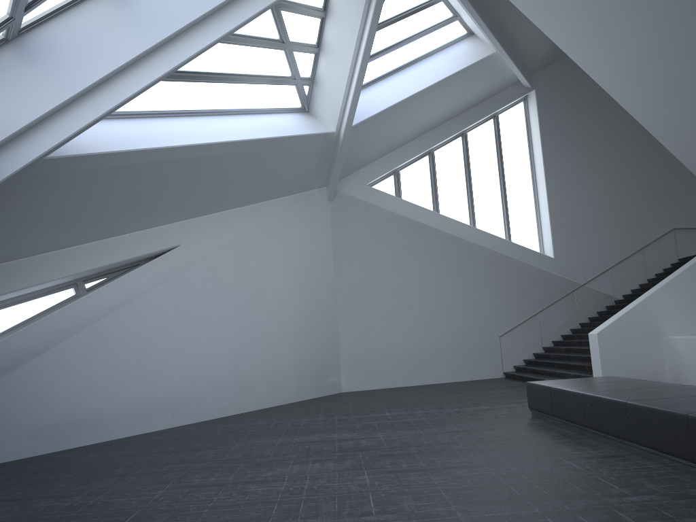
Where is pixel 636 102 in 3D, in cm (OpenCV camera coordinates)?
(629, -344, 1314)

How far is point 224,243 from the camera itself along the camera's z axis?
1364 cm

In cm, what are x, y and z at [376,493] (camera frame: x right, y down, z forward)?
(26, 218, 564)

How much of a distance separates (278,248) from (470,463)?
9601mm

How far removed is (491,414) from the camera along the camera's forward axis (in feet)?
34.6

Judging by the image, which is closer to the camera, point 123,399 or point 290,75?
point 123,399

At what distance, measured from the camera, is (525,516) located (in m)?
4.66

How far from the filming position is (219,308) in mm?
13220

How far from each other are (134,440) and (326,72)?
9685 mm

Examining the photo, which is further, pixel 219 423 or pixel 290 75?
pixel 290 75

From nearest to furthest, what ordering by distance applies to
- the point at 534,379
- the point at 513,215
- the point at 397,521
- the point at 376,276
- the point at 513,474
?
the point at 397,521 → the point at 513,474 → the point at 534,379 → the point at 376,276 → the point at 513,215

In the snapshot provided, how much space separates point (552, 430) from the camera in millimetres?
8465

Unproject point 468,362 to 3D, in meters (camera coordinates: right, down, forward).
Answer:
(3.69, 3.11, 18.46)

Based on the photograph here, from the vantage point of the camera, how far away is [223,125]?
12966mm

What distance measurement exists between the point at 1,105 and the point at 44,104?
20.6 inches

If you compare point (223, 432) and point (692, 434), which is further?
point (223, 432)

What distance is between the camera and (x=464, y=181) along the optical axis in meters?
20.1

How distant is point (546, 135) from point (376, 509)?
17938mm

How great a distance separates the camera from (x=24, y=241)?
964 centimetres

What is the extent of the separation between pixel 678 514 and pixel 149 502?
4629mm

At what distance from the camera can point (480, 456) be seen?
7024mm

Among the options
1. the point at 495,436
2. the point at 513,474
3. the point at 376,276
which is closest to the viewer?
the point at 513,474

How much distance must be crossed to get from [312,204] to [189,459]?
32.9 ft
